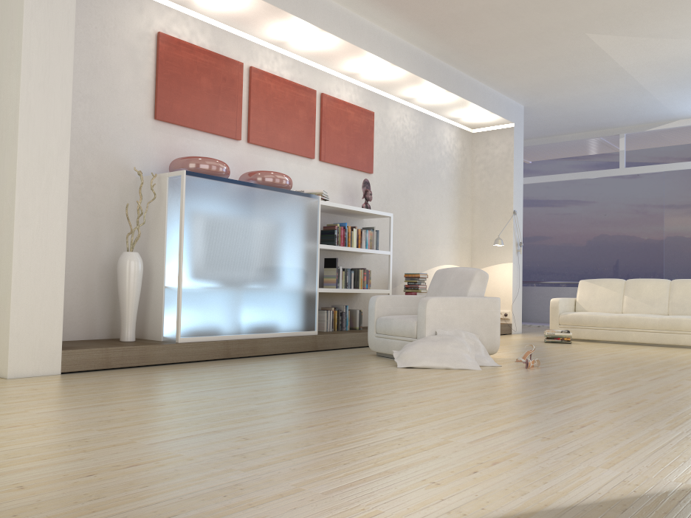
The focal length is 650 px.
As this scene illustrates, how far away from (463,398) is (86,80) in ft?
13.0

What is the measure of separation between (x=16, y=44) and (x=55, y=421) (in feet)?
8.91

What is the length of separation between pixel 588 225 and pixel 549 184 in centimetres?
141

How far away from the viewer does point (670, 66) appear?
842 centimetres

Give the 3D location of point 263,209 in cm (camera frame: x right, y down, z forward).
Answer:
(-75, -45, 598)

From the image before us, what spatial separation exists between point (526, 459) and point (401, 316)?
140 inches

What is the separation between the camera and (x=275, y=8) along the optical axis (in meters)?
6.14

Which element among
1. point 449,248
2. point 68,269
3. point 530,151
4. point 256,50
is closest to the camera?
point 68,269

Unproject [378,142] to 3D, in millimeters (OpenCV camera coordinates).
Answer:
(427, -1511, 8512)

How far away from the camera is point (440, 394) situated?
3.93 m

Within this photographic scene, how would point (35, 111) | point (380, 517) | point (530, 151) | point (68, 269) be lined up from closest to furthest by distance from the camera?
point (380, 517)
point (35, 111)
point (68, 269)
point (530, 151)

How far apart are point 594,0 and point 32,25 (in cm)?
520

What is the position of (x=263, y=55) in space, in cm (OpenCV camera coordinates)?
(-86, -215, 695)

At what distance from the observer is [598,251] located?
16376mm

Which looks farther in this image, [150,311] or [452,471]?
[150,311]

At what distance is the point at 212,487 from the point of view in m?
2.01

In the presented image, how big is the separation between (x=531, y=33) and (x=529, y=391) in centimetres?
486

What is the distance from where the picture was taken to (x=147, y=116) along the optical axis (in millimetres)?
5836

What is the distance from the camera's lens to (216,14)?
20.7 ft

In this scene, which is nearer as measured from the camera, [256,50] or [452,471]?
[452,471]

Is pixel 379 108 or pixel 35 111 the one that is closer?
pixel 35 111

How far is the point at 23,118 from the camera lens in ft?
14.1

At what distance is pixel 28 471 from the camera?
2.15 metres
